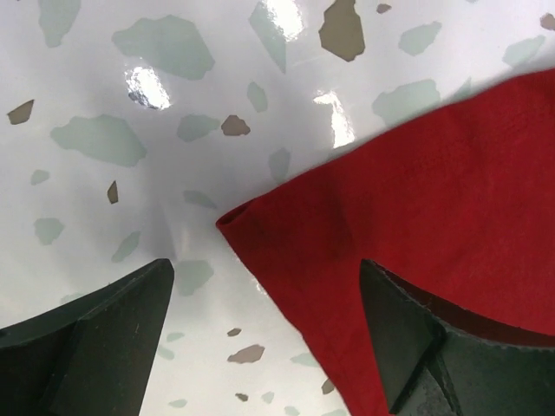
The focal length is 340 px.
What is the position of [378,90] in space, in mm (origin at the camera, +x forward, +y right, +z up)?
(135, 38, 48)

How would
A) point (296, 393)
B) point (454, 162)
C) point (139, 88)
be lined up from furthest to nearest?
1. point (296, 393)
2. point (454, 162)
3. point (139, 88)

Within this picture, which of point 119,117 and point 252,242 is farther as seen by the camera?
point 252,242

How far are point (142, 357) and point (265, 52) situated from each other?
11.8 cm

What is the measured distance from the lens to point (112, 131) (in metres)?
0.131

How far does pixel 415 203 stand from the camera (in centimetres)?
15.3

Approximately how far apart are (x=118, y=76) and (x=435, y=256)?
16.0cm

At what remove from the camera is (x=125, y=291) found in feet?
0.340

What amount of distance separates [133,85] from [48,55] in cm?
3.0

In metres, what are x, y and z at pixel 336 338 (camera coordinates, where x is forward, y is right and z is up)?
(0.182, 0.029, -0.069)

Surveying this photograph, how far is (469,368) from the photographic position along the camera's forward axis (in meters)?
0.064

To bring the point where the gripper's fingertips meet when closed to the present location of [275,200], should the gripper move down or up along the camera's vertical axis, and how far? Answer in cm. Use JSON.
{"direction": "up", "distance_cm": 2.9}

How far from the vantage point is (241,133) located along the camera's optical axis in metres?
0.137

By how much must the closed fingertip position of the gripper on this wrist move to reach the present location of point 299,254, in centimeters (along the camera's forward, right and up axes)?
(1.2, 1.6, 0.4)

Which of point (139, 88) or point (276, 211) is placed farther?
point (276, 211)

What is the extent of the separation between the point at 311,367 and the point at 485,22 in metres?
0.185

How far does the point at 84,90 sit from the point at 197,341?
0.128 m

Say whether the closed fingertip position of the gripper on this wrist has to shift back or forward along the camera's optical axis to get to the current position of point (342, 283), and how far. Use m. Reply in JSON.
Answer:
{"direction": "forward", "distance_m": 0.020}

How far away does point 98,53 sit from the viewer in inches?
4.74

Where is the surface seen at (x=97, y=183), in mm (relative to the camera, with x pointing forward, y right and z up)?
(139, -77, 11)

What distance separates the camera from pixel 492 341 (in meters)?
0.063

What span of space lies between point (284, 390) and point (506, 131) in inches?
6.96

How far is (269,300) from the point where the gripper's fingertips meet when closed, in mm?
30

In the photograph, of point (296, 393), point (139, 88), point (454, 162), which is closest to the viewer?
point (139, 88)

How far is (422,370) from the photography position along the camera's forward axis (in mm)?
84

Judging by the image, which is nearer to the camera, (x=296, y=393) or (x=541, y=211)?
(x=541, y=211)

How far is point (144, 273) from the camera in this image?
122 mm
